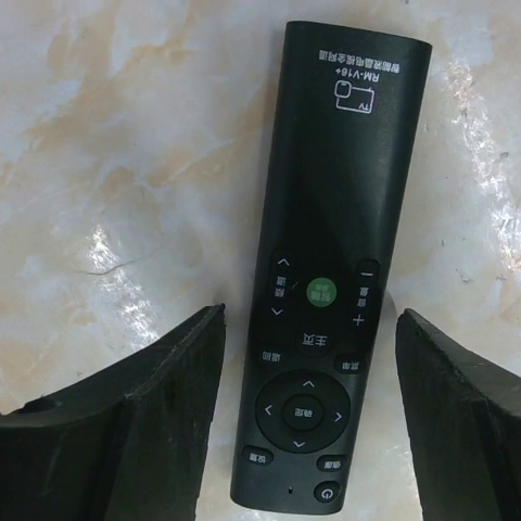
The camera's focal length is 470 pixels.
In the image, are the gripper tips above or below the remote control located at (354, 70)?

Below.

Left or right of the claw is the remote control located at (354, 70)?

Right.

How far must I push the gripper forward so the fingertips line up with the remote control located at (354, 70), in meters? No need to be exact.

~0.03 m.

